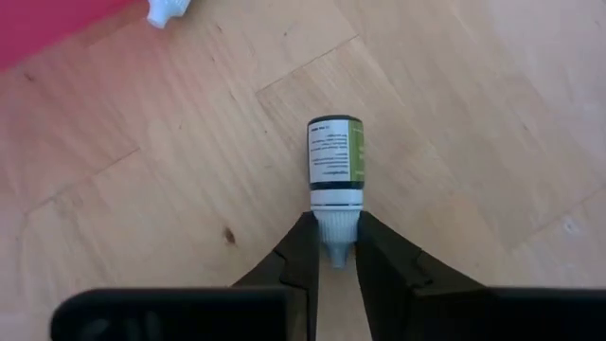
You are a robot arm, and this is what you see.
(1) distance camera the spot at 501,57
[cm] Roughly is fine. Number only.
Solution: 12
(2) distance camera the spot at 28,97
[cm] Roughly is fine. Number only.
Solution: 12
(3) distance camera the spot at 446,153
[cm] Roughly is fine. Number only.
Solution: 11
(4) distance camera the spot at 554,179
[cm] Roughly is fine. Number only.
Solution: 11
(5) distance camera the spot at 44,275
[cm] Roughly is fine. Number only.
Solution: 11
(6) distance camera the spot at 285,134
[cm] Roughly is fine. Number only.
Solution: 12
